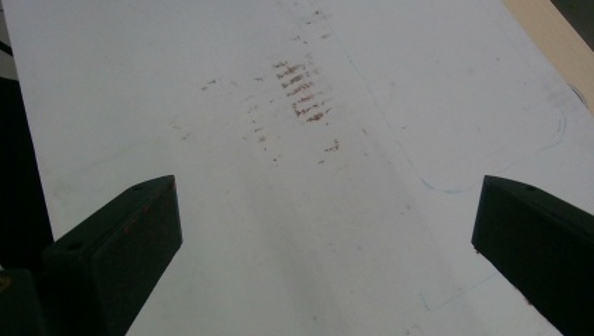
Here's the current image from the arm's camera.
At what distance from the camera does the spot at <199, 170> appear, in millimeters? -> 265 mm
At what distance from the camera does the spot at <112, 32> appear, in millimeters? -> 302 mm
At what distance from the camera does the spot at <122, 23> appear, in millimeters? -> 306 mm
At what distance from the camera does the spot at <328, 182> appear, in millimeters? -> 269 mm
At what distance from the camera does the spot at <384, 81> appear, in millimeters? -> 305 mm
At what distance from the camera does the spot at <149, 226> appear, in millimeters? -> 76 mm
